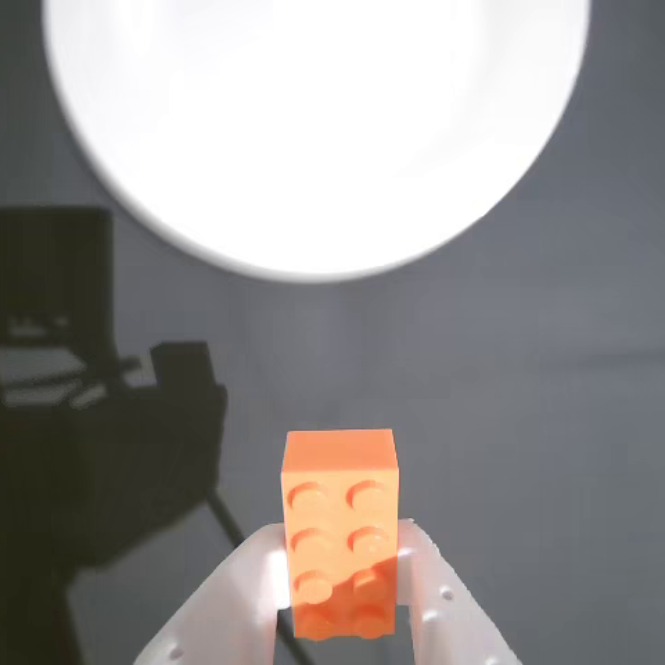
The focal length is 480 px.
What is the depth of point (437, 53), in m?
0.188
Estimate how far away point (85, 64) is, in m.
0.180
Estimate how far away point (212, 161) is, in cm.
18.8
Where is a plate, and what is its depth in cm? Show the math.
Location: (322, 125)
Opposite edges: (79, 141), (546, 141)
Size in the image = 546 − 79 = 467 px
True size ≈ 17.0 cm
Distance = focal length × true size / size in the image = 480 × 17.0 / 467 = 17.5 cm
